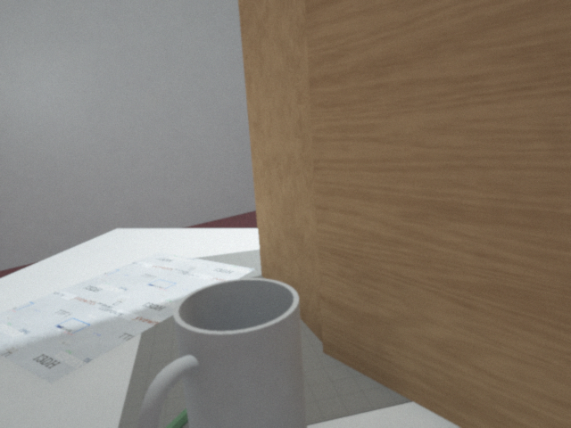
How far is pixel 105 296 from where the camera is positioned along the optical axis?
53.2 centimetres

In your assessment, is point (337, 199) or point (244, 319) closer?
point (244, 319)

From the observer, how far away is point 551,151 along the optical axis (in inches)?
7.76

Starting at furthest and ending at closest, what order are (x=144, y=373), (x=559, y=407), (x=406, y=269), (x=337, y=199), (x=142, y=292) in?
(x=142, y=292) → (x=144, y=373) → (x=337, y=199) → (x=406, y=269) → (x=559, y=407)

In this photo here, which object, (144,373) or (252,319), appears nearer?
(252,319)

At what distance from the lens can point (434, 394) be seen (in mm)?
280

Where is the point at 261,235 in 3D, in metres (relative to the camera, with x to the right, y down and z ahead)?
(-0.032, 0.029, 0.537)

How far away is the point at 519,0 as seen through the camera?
0.195 meters

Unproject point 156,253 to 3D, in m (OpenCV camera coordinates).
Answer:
(-0.224, 0.069, 0.700)

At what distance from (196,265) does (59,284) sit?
7.77 inches

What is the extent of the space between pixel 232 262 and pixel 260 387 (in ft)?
1.385

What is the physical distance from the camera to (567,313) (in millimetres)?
206

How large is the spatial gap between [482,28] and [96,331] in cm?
44.6

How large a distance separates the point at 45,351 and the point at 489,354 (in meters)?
0.403

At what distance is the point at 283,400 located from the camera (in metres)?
0.223

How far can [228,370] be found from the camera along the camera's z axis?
0.683 ft

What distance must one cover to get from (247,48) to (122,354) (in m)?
0.363

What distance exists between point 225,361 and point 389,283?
0.138 meters

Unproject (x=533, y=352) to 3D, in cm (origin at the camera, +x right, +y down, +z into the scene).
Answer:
(13.7, 7.7, 22.3)

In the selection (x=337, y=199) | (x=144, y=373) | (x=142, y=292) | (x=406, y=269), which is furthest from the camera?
(x=142, y=292)

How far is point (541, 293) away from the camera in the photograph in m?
0.214

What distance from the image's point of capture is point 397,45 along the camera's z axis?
0.249 m
